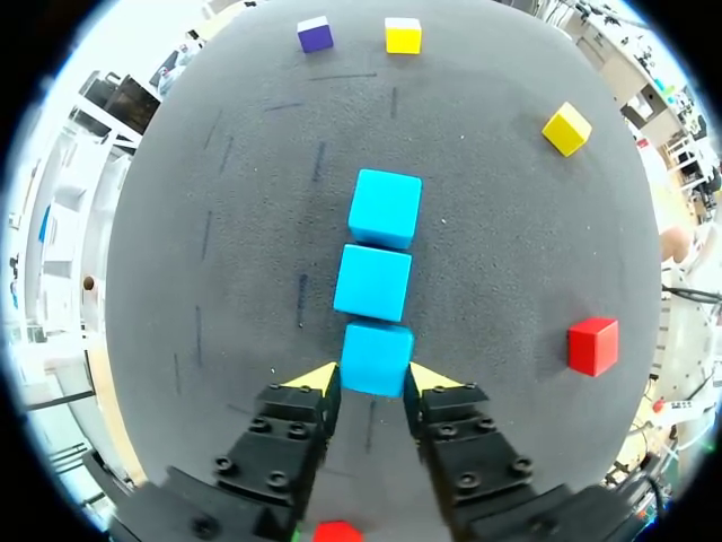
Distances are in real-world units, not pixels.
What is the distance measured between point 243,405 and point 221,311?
68 millimetres

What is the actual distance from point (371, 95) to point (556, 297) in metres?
0.195

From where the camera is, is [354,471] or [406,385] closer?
[406,385]

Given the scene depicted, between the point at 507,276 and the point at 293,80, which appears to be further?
the point at 293,80

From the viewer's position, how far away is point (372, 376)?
9.6cm

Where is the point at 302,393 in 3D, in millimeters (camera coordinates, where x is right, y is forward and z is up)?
(-25, 76, -43)

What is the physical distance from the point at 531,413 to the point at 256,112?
314mm

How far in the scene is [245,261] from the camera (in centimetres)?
13.7

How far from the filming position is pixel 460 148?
5.26 inches

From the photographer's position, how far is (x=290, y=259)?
0.444 ft

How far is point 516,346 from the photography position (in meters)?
0.122

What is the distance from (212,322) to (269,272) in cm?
5.9

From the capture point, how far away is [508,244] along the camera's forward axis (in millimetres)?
127

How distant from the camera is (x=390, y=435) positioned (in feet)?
0.405

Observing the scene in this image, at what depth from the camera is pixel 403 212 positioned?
0.339ft

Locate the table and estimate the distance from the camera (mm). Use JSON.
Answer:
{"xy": [226, 226], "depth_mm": 140}

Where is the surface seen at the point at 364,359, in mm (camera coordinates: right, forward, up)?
(-3, 97, -35)

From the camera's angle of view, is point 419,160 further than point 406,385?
Yes
